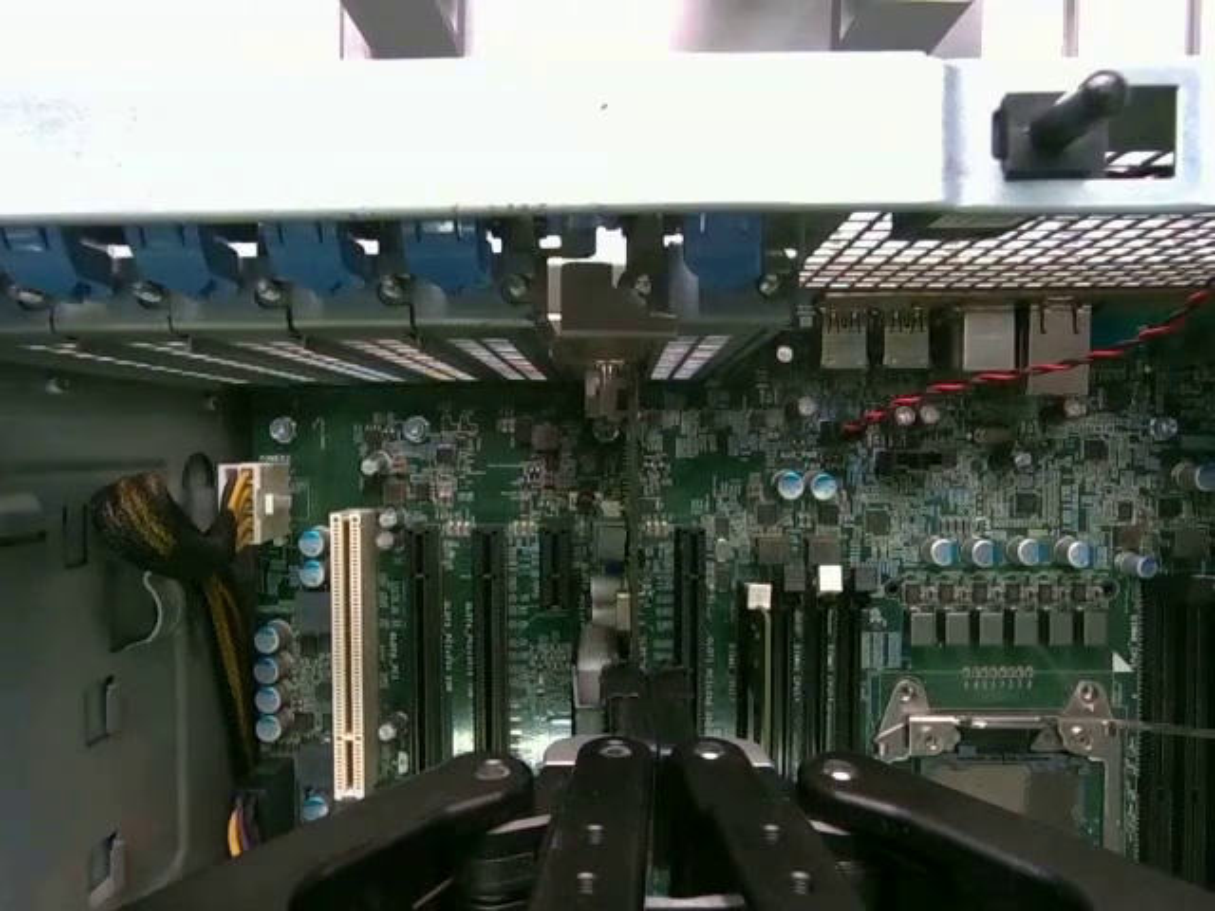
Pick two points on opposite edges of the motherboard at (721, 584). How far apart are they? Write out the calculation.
Actual span ≈ 28.9 cm
Edges: (258, 562), (1197, 608)
Span in the image = √((1197 − 258)² + (608 − 562)²) = 940 px
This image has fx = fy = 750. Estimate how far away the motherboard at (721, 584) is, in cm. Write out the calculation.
Depth = focal length × actual span ÷ span in the image = 750 × 28.9 ÷ 940 = 23.1 cm
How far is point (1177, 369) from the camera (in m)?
0.23
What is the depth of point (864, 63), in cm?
7.9
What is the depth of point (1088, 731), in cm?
22.6
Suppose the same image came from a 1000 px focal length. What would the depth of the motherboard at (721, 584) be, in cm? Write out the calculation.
Depth = focal length × actual span ÷ span in the image = 1000 × 28.9 ÷ 940 = 30.7 cm
